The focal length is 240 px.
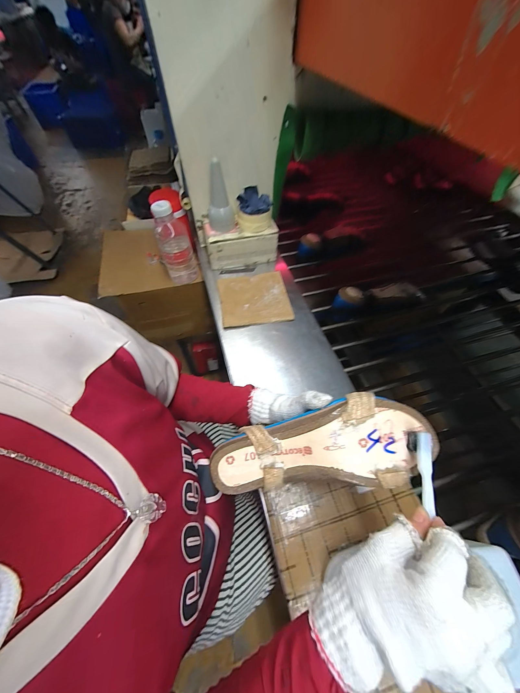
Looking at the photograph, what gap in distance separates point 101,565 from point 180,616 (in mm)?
102

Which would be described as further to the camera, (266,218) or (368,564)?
(266,218)

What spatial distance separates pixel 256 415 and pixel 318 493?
166mm

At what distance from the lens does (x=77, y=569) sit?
134 mm

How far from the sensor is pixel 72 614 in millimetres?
126

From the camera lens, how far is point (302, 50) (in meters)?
0.461

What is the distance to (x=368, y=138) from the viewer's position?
604 millimetres

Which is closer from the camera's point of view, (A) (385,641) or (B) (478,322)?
(A) (385,641)

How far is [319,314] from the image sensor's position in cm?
65.9

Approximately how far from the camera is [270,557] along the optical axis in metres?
0.414

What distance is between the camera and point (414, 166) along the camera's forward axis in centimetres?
101.9

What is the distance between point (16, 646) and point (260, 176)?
0.912m

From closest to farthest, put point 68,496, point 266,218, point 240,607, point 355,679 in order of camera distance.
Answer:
point 68,496 → point 355,679 → point 240,607 → point 266,218

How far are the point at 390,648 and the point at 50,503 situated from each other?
246 mm

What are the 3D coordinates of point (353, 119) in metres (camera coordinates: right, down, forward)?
(0.209, -0.507, 0.531)

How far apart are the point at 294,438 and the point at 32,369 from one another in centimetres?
24.2

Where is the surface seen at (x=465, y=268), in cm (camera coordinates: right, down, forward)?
(67.5, -25.6, 77.6)

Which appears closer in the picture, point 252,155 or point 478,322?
point 252,155

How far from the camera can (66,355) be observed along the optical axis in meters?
0.185

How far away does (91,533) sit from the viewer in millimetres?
148

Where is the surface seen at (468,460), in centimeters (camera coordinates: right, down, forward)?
(81.5, 44.9, 91.5)

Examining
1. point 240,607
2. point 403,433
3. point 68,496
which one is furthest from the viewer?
point 240,607

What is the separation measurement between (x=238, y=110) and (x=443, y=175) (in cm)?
93.8
